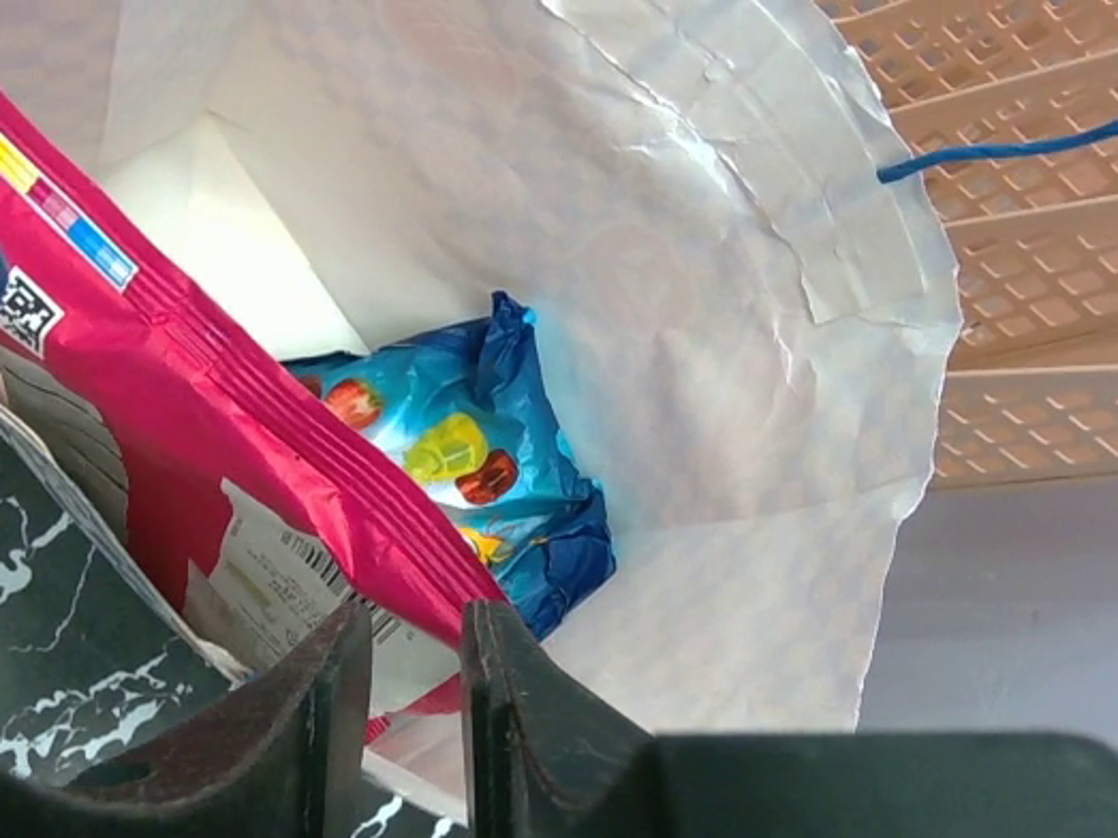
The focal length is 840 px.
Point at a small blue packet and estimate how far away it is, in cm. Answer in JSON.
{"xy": [449, 402], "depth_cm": 38.0}
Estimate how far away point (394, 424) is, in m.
0.38
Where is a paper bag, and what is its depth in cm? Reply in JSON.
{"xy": [640, 167], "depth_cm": 29.5}
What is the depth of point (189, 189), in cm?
40.4
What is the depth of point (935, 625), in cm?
50.0
